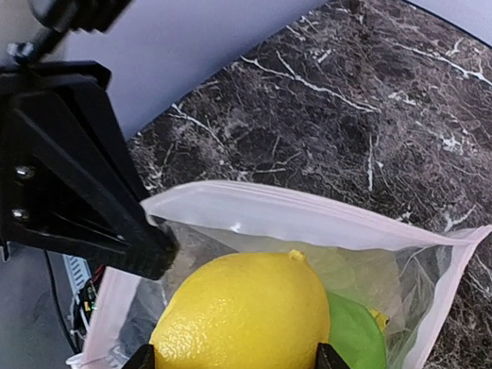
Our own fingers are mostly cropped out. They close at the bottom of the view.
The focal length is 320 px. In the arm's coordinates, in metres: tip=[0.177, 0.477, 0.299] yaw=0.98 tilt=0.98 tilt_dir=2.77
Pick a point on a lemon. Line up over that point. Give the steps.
Lemon: at (239, 333)
Spot straight below the gripper: (236, 361)
Error right in the picture ~ 0.006 m
Error up in the picture ~ 0.008 m
Picture right, in the arm's axes = (cos(yaw), sin(yaw)) = (cos(0.98), sin(0.98)) = (0.557, 0.830)
Picture up, in the arm's axes = (-sin(yaw), cos(yaw)) = (-0.830, 0.557)
Move = error right * picture right + error up * picture up = 0.006 * (0.557, 0.830) + 0.008 * (-0.830, 0.557) = (-0.003, 0.009) m
New position = tip + move = (0.177, 0.477) + (-0.003, 0.009) = (0.174, 0.486) m
Distance to move = sqrt((-0.003)**2 + 0.009**2) = 0.009 m
Lined up already (within 0.02 m)? 0.009 < 0.02, so yes
